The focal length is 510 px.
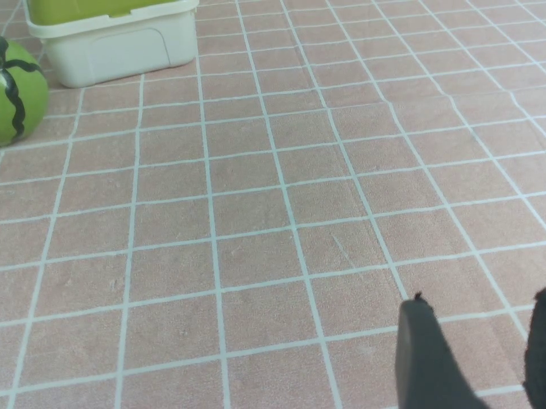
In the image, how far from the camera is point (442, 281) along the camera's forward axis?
0.284 m

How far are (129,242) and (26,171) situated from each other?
122 mm

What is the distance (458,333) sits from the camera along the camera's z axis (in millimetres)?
259

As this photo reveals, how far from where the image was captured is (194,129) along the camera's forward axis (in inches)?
16.52

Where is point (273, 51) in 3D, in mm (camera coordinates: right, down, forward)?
(1, -151, 514)

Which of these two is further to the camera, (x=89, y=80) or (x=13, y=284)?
(x=89, y=80)

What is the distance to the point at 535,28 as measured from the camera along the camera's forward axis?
0.501m

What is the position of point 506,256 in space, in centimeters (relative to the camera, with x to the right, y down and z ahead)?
(13.3, 3.0, 29.3)

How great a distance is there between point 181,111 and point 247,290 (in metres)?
0.207

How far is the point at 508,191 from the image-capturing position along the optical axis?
1.091 feet

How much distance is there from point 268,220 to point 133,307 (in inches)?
3.91

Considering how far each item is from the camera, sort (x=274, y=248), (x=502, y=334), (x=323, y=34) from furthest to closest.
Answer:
(x=323, y=34), (x=274, y=248), (x=502, y=334)

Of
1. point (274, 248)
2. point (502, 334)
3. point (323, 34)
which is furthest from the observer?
point (323, 34)

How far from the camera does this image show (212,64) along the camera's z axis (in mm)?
503

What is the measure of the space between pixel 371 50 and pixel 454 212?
9.19 inches

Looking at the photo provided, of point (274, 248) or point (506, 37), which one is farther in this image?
point (506, 37)

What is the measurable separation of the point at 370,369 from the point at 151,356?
0.110 m

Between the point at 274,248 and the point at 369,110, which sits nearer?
the point at 274,248

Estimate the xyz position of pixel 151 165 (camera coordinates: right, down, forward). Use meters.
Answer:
(-0.090, -0.029, 0.386)

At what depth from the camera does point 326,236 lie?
1.044 ft

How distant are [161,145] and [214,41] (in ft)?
0.607

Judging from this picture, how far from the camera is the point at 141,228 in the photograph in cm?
33.5

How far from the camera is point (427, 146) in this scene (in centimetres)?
37.7
